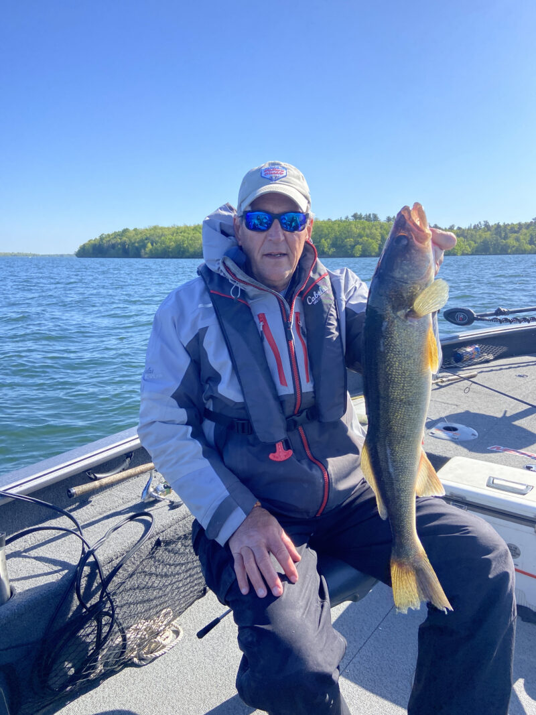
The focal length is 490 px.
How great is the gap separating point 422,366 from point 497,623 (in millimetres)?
1004

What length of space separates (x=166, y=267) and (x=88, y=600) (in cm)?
6740

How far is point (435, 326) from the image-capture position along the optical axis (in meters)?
2.17

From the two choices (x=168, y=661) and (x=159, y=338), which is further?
(x=168, y=661)

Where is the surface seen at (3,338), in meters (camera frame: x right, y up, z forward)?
(-8.96, 0.64, 16.70)

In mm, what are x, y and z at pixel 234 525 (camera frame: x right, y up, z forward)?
(-136, -690, 2021)

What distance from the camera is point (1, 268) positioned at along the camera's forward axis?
79875mm

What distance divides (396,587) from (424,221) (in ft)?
4.86

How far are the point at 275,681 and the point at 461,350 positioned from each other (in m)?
5.90

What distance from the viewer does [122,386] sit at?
11742mm

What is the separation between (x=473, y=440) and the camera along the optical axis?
14.0 ft

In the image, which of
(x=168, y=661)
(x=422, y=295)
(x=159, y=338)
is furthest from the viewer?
(x=168, y=661)

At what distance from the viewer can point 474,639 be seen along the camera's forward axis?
183 centimetres

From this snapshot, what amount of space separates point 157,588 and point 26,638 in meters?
0.73

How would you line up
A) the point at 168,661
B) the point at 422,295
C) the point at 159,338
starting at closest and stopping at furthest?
1. the point at 422,295
2. the point at 159,338
3. the point at 168,661

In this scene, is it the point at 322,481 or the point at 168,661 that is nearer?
the point at 322,481

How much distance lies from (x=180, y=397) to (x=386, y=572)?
3.92ft

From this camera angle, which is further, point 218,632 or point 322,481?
point 218,632

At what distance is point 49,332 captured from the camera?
17.7m

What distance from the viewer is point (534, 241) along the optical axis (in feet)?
223

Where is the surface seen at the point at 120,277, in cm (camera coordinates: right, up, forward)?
(-1447, 791, 4847)

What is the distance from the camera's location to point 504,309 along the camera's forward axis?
6.45 m

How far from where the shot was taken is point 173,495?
3.30 metres
